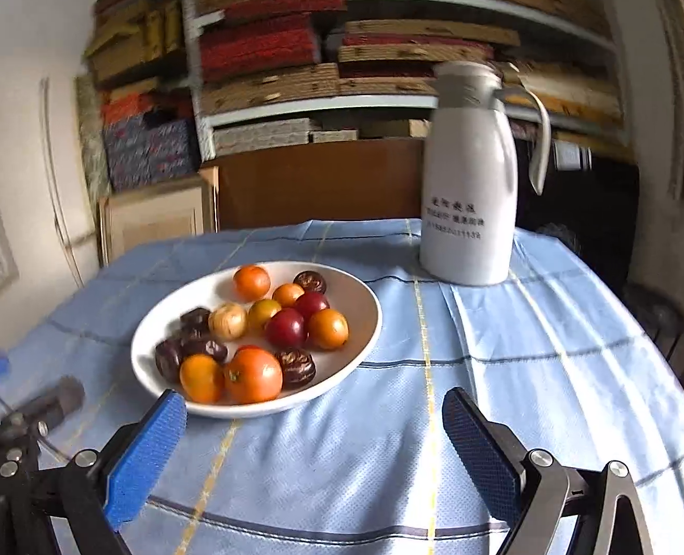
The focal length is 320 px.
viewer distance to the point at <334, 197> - 119 cm.
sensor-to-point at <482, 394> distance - 24 cm.
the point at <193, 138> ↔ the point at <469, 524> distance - 149 cm.
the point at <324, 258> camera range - 51 cm.
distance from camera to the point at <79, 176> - 108 cm.
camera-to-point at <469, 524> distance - 14 cm.
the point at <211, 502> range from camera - 16 cm.
